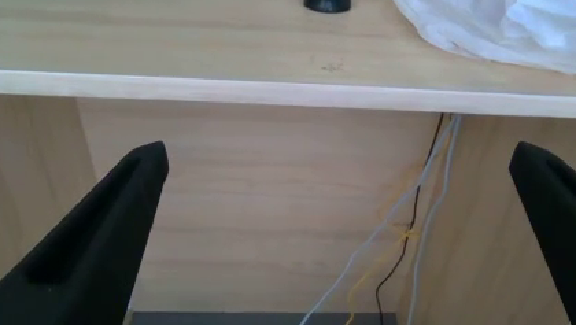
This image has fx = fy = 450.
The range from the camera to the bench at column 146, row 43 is 38.1cm.
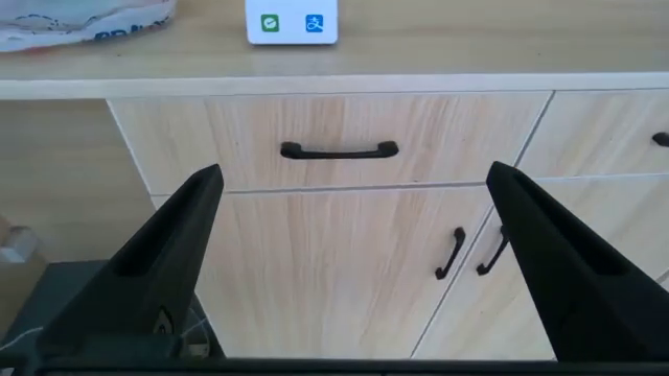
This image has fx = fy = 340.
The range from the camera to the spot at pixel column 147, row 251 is 8.4cm.
